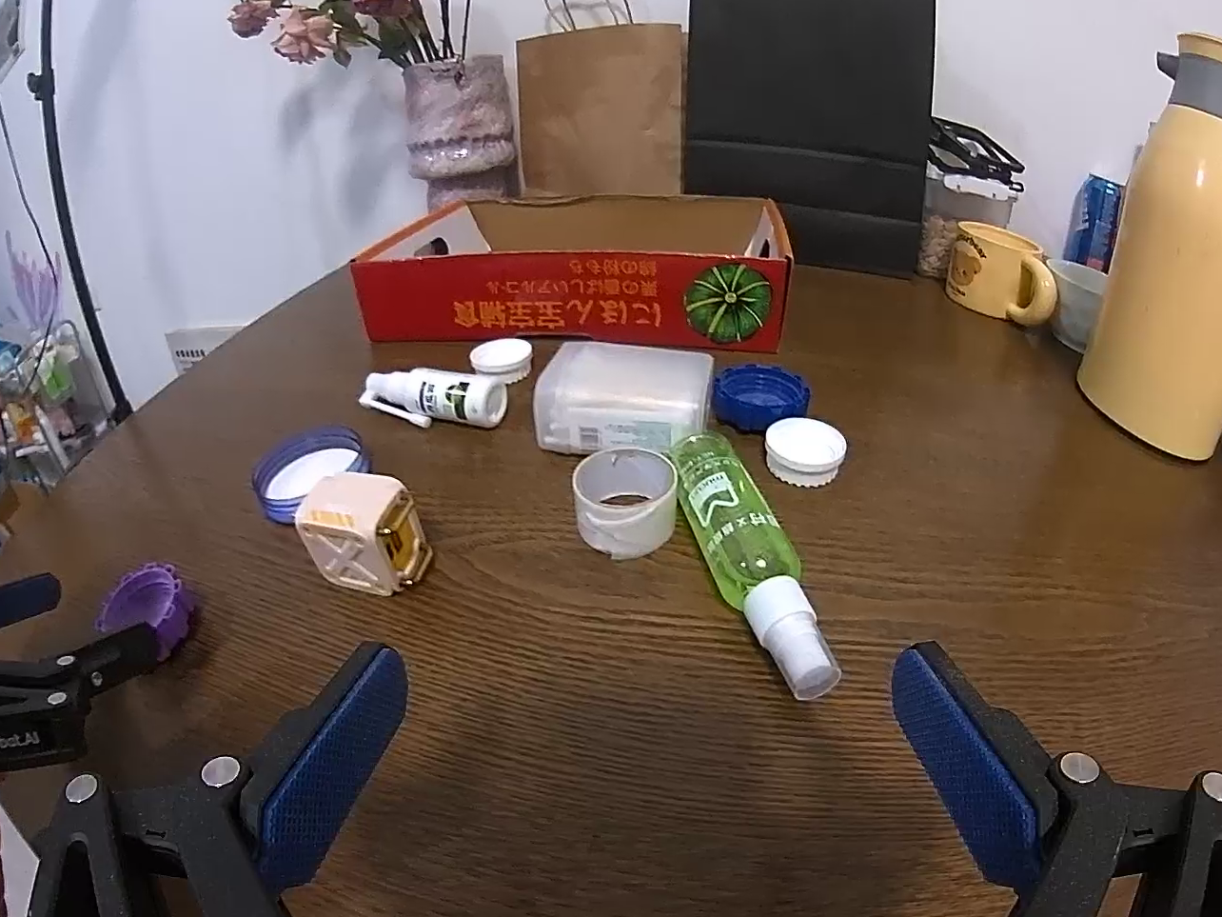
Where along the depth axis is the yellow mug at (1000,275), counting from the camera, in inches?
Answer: 18.1 inches
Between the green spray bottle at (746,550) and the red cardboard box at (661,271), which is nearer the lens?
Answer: the green spray bottle
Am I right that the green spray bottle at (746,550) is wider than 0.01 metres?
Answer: yes
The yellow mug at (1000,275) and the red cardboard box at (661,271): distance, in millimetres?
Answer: 341 millimetres
